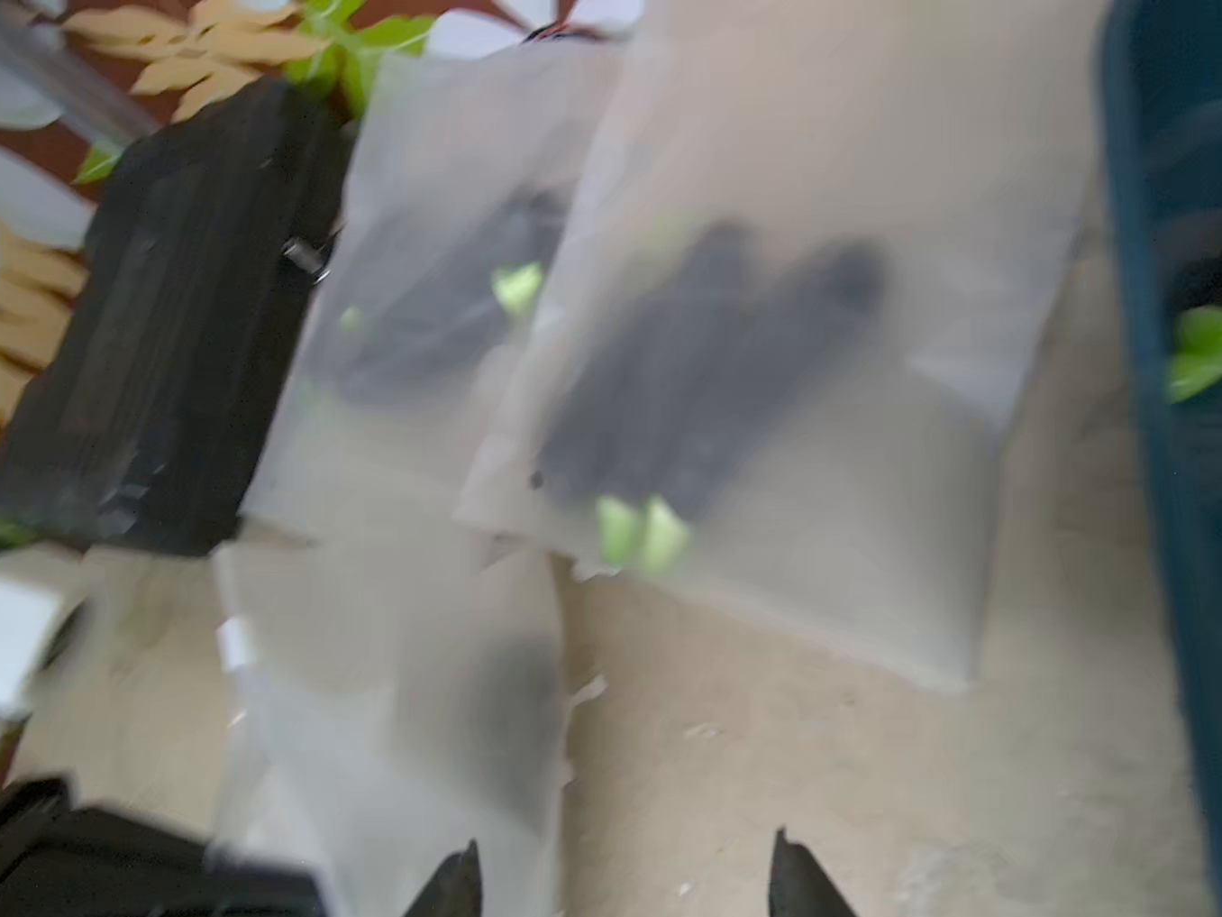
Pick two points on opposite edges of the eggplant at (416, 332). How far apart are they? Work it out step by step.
Actual span ~ 17.8 cm
Edges: (337, 388), (561, 233)
Apparent span = sqrt((561 - 337)**2 + (388 - 233)**2) = 272 px
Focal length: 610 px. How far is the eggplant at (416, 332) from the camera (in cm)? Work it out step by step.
Distance from the camera = focal length * actual span / apparent span = 610 * 17.8 / 272 = 39.9 cm
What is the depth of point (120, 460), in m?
0.419
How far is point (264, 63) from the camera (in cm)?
52.8
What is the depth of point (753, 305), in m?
0.273
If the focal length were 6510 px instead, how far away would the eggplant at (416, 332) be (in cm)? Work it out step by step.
Distance from the camera = focal length * actual span / apparent span = 6510 * 17.8 / 272 = 426.0 cm
